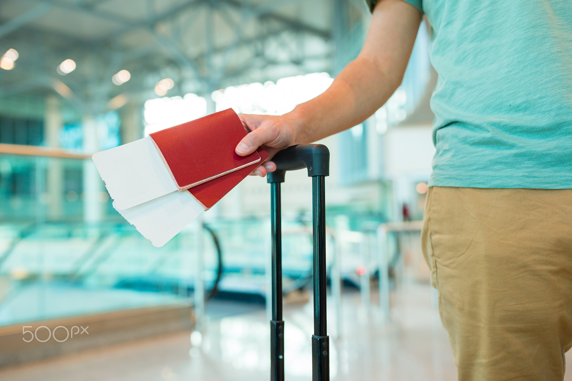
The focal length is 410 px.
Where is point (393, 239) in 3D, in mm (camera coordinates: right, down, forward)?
(1414, 647, 5406)

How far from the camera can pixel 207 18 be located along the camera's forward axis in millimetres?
9297

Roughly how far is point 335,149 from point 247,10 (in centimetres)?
472

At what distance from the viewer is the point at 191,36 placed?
1194 centimetres

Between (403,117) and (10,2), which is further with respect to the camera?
(10,2)

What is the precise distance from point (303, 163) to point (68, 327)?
102 inches

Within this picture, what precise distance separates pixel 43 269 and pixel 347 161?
7994 millimetres

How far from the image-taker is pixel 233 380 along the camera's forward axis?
2234mm

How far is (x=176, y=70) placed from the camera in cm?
1380

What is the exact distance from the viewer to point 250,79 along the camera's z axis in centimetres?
1261

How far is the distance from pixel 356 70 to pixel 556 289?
55 centimetres

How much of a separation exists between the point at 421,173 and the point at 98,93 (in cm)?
1118

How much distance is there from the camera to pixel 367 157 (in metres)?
8.30

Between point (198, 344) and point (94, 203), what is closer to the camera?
point (198, 344)

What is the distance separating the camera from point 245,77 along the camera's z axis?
12.6 meters

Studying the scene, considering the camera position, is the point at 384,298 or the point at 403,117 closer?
the point at 384,298

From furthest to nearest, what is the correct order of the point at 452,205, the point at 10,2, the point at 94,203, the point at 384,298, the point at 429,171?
the point at 10,2 → the point at 429,171 → the point at 94,203 → the point at 384,298 → the point at 452,205

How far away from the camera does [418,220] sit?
6.62m

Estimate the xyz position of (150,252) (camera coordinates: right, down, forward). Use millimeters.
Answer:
(-1152, 529, 3473)

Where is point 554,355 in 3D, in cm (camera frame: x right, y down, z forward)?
(40, 24, 61)

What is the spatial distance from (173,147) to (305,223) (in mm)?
3895

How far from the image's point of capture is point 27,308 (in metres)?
2.65

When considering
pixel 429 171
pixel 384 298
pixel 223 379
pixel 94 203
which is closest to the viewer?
pixel 223 379
